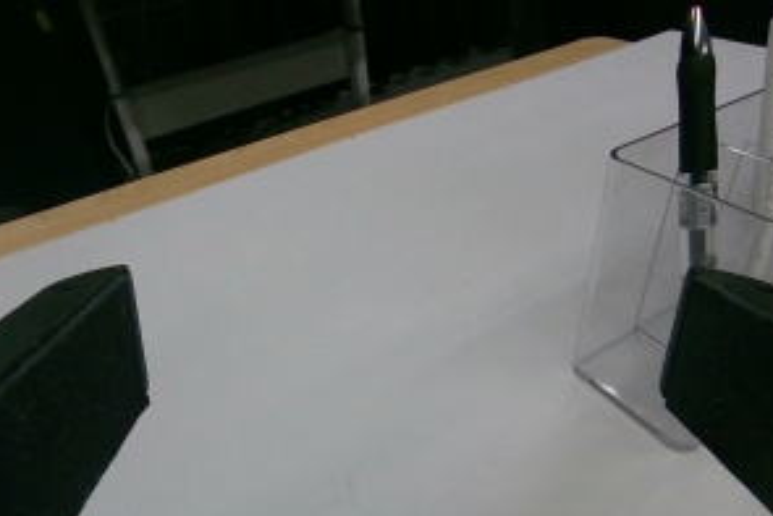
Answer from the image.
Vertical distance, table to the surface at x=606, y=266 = 6.2 cm
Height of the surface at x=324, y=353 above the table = 0.0 cm
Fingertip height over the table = 11.8 cm
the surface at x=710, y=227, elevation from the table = 9.5 cm
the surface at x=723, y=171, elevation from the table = 8.6 cm
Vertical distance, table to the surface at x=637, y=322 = 4.6 cm
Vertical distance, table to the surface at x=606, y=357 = 2.1 cm
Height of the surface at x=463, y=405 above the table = 0.0 cm
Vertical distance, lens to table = 19.1 cm
